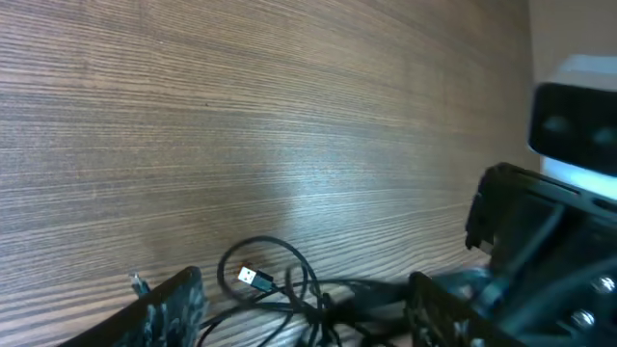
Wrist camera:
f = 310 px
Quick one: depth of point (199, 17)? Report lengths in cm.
25.7

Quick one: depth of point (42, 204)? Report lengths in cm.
19.0

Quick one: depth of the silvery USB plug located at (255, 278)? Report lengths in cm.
27.9

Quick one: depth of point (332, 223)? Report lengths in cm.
33.9

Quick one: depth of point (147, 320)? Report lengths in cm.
6.3

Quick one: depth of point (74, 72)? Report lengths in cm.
20.3

